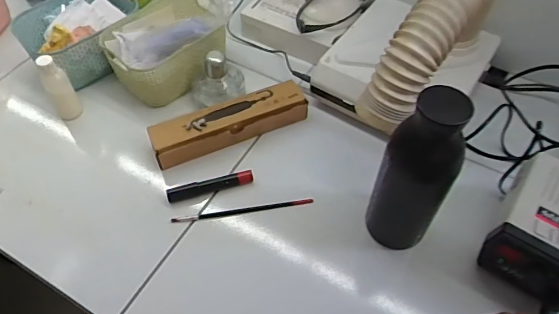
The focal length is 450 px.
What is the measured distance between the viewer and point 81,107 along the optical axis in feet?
2.056

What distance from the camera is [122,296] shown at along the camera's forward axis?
49.9 cm

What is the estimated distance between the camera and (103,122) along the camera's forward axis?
2.082ft

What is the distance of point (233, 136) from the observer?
0.590m

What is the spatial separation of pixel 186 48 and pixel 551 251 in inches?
19.13

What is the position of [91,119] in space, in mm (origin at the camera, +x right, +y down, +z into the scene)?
(-267, -54, 636)

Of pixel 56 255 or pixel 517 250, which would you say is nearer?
pixel 517 250

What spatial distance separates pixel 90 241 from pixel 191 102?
23.2 centimetres

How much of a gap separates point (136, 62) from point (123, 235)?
0.255 metres

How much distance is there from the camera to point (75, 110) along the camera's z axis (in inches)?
24.34

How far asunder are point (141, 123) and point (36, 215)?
179mm

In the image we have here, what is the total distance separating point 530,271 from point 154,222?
1.362 feet

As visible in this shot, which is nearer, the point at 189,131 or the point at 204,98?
the point at 189,131

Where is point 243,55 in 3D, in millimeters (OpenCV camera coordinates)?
(-59, -164, 723)

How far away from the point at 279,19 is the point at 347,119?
0.196 metres

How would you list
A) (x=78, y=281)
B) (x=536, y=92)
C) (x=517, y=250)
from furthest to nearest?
(x=536, y=92), (x=78, y=281), (x=517, y=250)

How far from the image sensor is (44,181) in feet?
1.913

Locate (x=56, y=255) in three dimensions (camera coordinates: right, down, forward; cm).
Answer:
(-25.9, 11.5, 52.3)

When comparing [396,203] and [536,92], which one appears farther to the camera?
[536,92]

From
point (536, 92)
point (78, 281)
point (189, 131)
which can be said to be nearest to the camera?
point (78, 281)

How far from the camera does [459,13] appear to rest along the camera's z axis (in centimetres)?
44.7

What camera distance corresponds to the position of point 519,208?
0.456 metres

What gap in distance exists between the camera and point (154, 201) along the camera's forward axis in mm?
562
